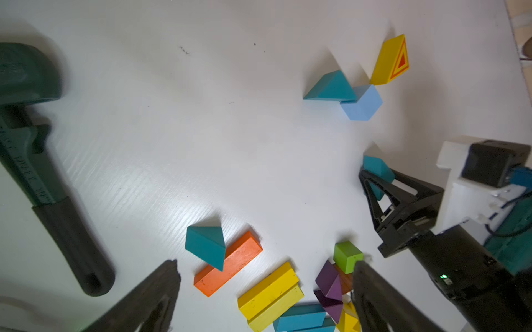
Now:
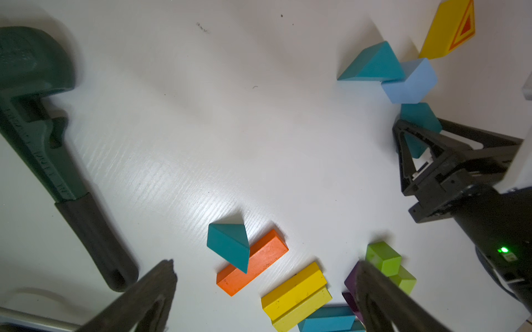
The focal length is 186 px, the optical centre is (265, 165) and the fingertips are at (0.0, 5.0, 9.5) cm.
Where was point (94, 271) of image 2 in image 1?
[67, 276]
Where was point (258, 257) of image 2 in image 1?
[234, 258]
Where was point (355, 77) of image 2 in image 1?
[317, 98]
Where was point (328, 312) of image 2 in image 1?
[300, 310]
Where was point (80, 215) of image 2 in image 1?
[58, 218]
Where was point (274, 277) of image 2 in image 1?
[250, 277]
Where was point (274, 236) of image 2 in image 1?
[249, 237]
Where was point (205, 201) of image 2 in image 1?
[184, 205]
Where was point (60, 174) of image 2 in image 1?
[40, 178]
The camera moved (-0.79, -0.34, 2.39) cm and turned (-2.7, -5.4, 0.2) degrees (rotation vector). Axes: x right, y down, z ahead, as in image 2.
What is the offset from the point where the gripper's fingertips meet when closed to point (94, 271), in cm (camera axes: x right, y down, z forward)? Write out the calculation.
Same point in image 1: (67, 276)
Lens distortion: small
Corrected for the turn = (67, 276) rotated by (2.7, 5.4, -0.2) degrees = (106, 256)
Disparity in y = 256 − 271 = -15 px
Pixels from centre = 256 − 165 = 91 px
Depth = (focal length × move down − pixels from centre × move ahead) / disparity = (186 × (-0.34) − 91 × 2.39) / (-15) = (-63.24 − 217.49) / (-15) = -280.73 / (-15) = 18.7 cm
Right of the camera ≈ -17.3 cm
Down from the camera ≈ 10.1 cm
Offset = (right, down, depth) − fingertips = (-17.3, 10.1, 18.7) − (0.0, 5.0, 9.5) = (-17.3, 5.1, 9.2) cm
Is that point where the fingertips would close? no
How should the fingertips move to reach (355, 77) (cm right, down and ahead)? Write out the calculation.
Same point in image 1: (317, 98)
Lens distortion: small
Corrected for the turn = (317, 98) rotated by (2.7, 5.4, -0.2) degrees = (337, 85)
Disparity in x = 337 − 355 = -18 px
Pixels from centre = 337 − 265 = 72 px
Depth = (focal length × move right − pixels from centre × move ahead) / disparity = (186 × (-0.79) − 72 × 2.39) / (-18) = (-146.94 − 172.08) / (-18) = -319.02 / (-18) = 17.7 cm
Right of the camera ≈ 8.5 cm
Down from the camera ≈ -7.8 cm
Offset = (right, down, depth) − fingertips = (8.5, -7.8, 17.7) − (0.0, 5.0, 9.5) = (8.5, -12.8, 8.2) cm
Is that point where the fingertips would close? no
